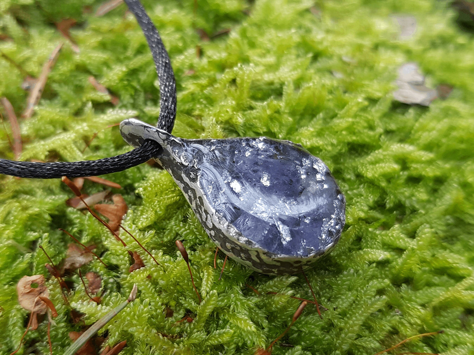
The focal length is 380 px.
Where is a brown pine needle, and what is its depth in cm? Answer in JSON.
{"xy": [41, 83], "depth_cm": 8.0}
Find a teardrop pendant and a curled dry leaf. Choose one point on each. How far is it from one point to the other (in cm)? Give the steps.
Teardrop pendant: pixel (254, 196), depth ≈ 5.4 cm
Curled dry leaf: pixel (34, 297), depth ≈ 5.6 cm
Offset in the image plane ≈ 3.5 cm
Depth offset = 5.6 − 5.4 = 0.2 cm
Distance = √(offset in the image plane² + depth offset²) = √(3.5² + 0.2²) = 3.5 cm
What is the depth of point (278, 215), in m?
0.052
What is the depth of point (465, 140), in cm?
7.6
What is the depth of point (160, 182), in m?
0.064
